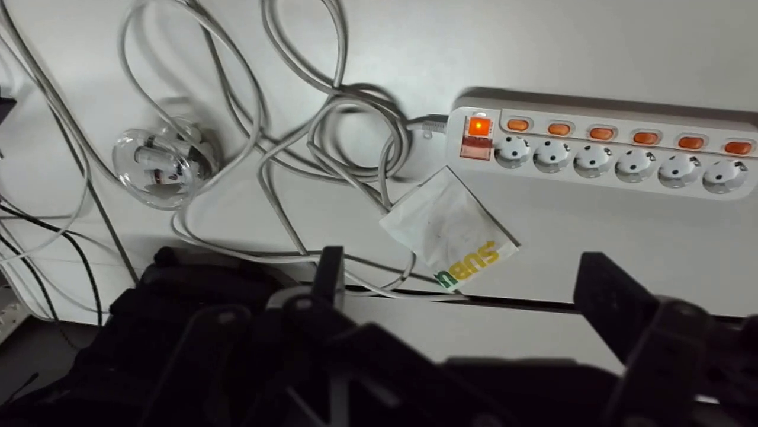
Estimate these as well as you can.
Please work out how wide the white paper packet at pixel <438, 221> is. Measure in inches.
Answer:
5.8 inches
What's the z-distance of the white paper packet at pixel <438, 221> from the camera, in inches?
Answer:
23.2 inches
